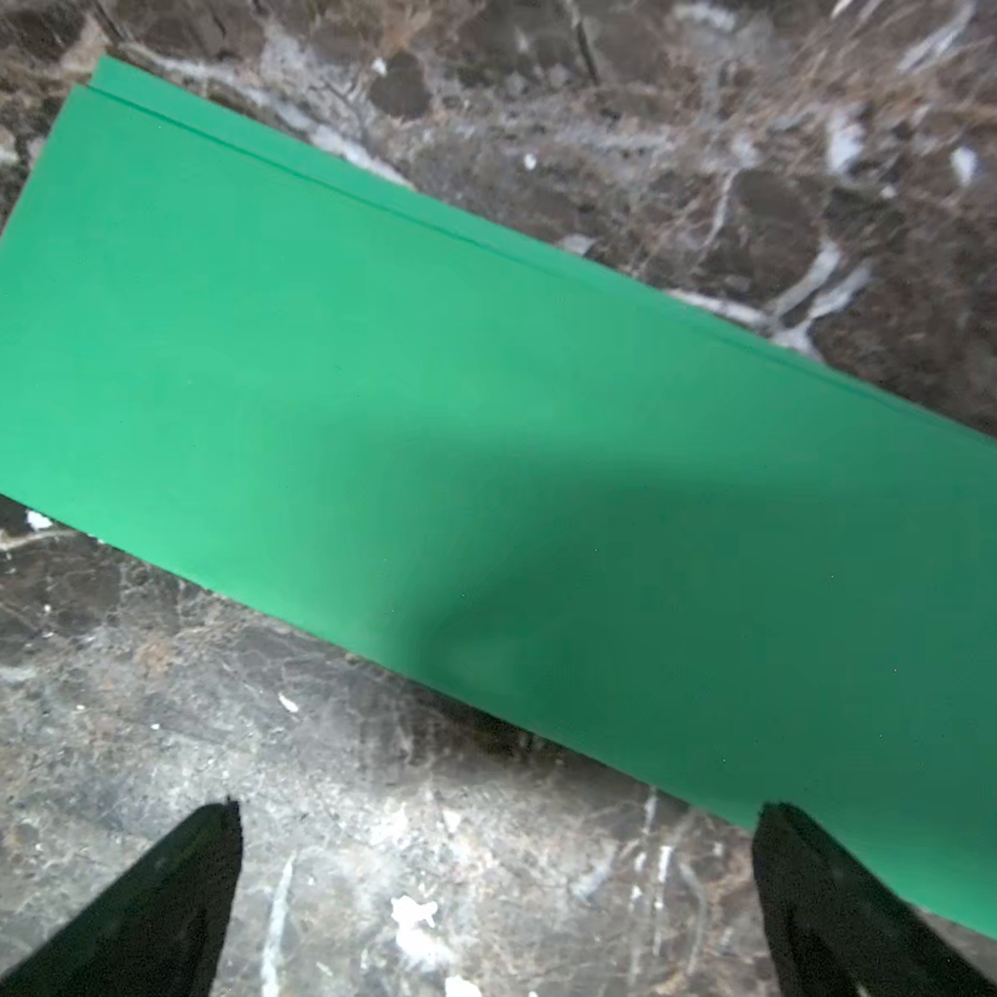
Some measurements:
In the plane normal to the approach direction, the tool must move to align with the green paper at (359, 406) by 35mm left and 46mm up.
